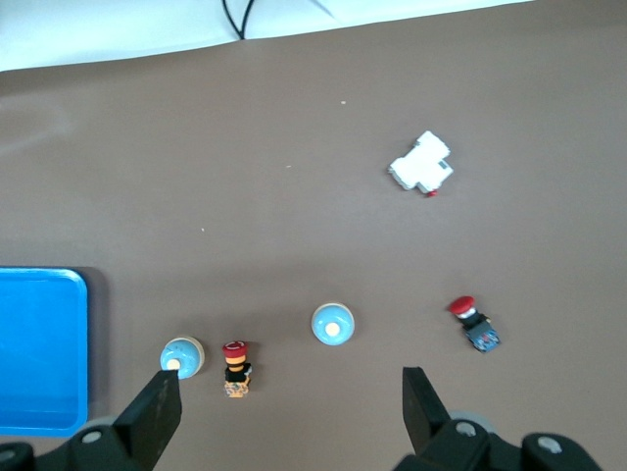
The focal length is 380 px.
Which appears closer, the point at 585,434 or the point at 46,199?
the point at 585,434

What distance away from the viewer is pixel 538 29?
555 mm

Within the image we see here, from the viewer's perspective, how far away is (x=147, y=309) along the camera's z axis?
60.6 centimetres

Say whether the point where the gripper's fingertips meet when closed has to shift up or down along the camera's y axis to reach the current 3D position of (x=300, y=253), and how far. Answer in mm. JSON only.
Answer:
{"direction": "up", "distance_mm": 34}

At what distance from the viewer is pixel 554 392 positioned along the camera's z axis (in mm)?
562

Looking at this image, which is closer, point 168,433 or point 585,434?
point 168,433

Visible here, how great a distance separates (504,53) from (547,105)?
100mm

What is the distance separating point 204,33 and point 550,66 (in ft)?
1.724

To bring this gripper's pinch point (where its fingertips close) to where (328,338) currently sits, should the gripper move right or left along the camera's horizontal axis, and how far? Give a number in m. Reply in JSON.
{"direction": "right", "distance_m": 0.030}

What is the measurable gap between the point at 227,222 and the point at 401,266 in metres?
0.276

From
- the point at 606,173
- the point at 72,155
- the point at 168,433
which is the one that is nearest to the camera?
the point at 168,433

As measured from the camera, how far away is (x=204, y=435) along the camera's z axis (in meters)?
0.603

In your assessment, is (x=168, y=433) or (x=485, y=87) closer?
(x=168, y=433)

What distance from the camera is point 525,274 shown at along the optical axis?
0.562 m

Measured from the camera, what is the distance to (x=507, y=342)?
566 mm

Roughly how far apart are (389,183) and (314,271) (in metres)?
0.176

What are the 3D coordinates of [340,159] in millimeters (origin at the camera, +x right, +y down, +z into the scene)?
(38, -118, 580)

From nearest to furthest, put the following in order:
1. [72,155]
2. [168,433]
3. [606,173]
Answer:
[168,433] < [606,173] < [72,155]

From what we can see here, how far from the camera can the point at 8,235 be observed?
62.2 cm

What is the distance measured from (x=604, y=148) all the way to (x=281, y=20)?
519 millimetres

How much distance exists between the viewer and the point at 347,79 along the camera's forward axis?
0.577 metres

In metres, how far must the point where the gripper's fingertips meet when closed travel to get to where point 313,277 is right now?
0.423

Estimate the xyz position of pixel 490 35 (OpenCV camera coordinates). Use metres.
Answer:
(0.260, -0.300, 0.560)

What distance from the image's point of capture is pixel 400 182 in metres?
0.561

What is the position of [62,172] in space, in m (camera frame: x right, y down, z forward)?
(-0.414, -0.106, 0.613)

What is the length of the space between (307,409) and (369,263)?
0.249m

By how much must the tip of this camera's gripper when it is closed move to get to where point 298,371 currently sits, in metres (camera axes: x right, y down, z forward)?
(-0.016, 0.150, 0.427)
